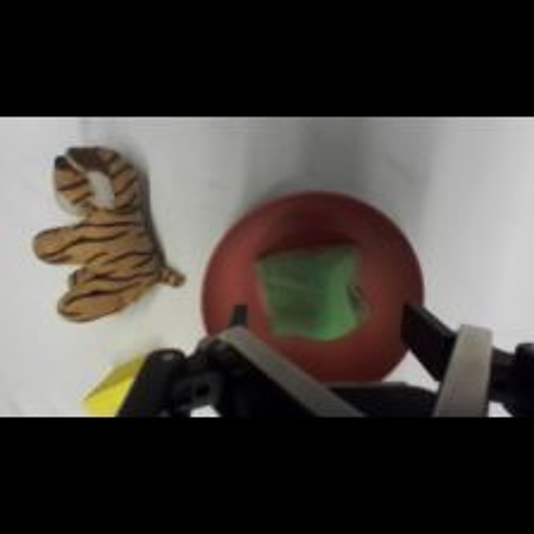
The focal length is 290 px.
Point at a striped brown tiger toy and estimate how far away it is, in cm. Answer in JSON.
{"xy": [113, 246], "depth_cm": 22.1}
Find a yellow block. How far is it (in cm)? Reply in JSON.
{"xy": [106, 401], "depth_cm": 24.9}
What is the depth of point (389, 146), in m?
0.255
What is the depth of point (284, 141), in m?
0.255
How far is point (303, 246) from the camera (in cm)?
25.8
